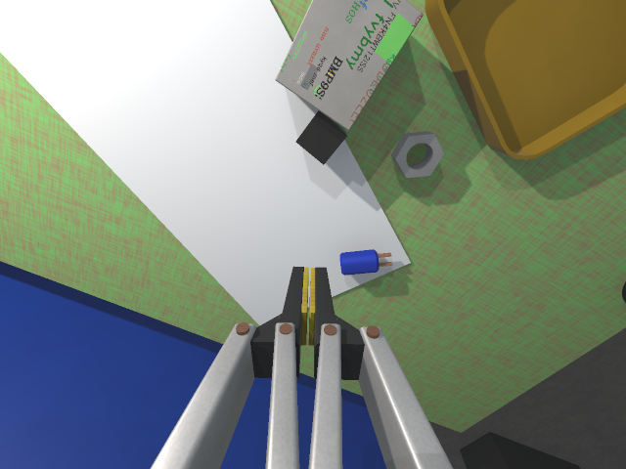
Input: Give an estimate of the distance between the nut at pixel (427, 159) and the tray at pixel (534, 66). Report lengths in inches.
Output: Approximately 4.3 inches.
Input: Give me the range from the camera to the tray at pixel (534, 66). Report lengths in inches.
Output: Approximately 8.8 inches.
Input: At what distance from the camera does the box at pixel (345, 53) appear in inches?
Output: Approximately 7.4 inches.
Input: I need to know which is nearer the camera, the plug at pixel (362, 262) or the block at pixel (322, 137).
Output: The block.
